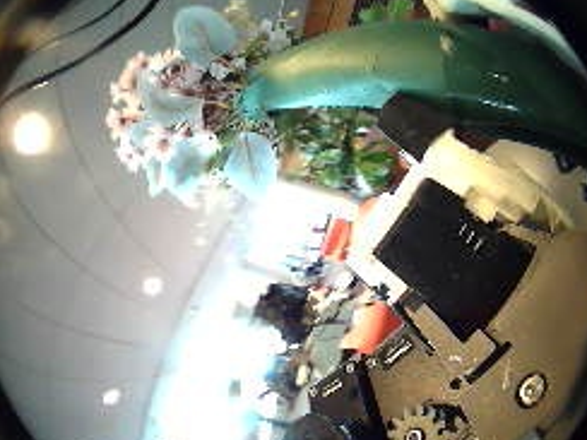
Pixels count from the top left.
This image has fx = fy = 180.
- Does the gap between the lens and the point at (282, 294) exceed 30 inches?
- no
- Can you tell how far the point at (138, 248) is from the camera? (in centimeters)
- 166.0 centimeters
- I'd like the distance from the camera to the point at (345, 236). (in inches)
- 129.9 inches
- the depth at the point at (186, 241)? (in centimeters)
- 258.9 centimeters
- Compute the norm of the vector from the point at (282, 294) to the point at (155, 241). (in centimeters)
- 234.9 centimeters
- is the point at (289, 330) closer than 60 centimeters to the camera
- yes
